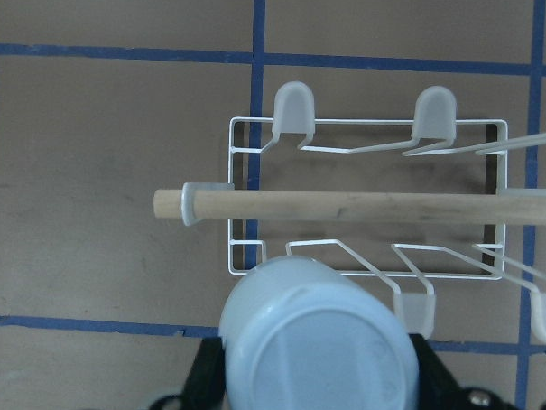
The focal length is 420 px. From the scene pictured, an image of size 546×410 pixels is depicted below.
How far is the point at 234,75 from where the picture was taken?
35.9 cm

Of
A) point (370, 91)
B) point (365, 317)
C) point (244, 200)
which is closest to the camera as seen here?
point (365, 317)

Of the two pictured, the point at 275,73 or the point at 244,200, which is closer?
the point at 244,200

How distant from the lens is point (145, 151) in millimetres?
364

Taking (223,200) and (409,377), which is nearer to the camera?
(409,377)

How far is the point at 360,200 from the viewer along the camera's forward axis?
0.186 m

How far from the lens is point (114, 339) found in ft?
1.219

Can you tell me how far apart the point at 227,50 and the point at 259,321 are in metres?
0.289

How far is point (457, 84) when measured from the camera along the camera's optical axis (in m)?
0.350

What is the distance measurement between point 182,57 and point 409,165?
8.43 inches

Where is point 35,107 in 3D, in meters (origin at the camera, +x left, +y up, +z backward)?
(0.206, 0.084, -0.367)

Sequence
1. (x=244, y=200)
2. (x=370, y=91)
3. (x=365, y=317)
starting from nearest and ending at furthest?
(x=365, y=317)
(x=244, y=200)
(x=370, y=91)

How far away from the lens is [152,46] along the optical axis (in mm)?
361

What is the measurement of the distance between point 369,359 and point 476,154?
11.19 inches

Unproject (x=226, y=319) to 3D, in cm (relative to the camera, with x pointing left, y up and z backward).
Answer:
(1.8, -4.3, -15.9)

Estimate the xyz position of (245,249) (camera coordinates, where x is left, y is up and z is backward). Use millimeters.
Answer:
(24, -39, -363)

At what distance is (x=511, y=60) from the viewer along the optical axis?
34.7 cm

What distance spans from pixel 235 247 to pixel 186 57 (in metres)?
0.168

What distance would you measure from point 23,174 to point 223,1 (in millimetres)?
229

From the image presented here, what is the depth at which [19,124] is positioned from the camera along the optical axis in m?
0.368

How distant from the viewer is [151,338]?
14.57 inches

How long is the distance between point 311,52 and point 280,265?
0.244m

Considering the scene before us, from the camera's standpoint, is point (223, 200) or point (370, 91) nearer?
point (223, 200)
